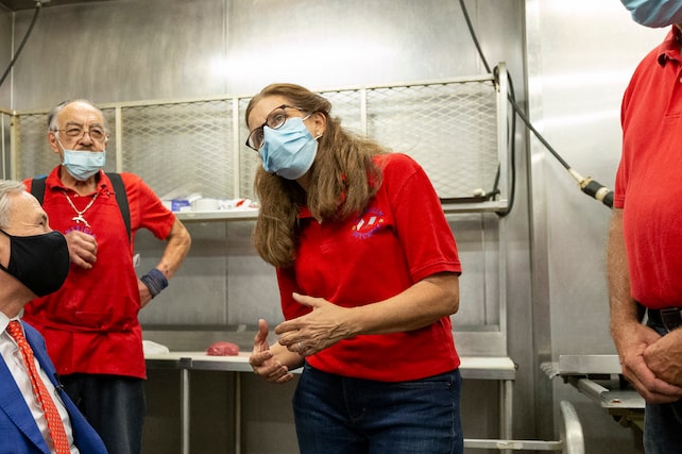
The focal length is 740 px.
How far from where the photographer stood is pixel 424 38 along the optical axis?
371 centimetres

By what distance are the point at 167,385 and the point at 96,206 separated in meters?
1.63

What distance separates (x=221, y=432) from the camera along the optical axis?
3813mm

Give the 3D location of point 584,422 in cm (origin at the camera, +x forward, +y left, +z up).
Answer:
(306, -99, -79)

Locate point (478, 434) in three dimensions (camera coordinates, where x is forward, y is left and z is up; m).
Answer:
(3.54, -0.65, -0.98)

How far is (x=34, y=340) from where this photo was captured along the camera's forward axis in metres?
1.64

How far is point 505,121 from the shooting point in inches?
129

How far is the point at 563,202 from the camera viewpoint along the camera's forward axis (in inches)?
124

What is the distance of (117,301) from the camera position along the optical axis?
2430 mm

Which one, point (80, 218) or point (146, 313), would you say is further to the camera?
point (146, 313)

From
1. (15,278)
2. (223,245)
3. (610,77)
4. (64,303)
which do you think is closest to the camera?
(15,278)

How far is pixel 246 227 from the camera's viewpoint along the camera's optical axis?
382cm

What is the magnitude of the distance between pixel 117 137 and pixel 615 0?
7.92 ft

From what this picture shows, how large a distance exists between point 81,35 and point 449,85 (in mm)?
2091

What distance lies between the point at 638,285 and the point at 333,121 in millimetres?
741

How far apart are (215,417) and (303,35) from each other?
2.03 m

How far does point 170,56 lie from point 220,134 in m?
0.58

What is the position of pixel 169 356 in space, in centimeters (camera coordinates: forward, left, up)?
(319, 74, -56)

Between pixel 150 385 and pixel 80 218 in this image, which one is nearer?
pixel 80 218

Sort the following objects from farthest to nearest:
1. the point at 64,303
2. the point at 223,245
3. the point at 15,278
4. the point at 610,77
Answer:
the point at 223,245
the point at 610,77
the point at 64,303
the point at 15,278

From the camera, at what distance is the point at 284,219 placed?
1635 millimetres

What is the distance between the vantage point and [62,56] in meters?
4.13

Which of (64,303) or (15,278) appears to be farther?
(64,303)
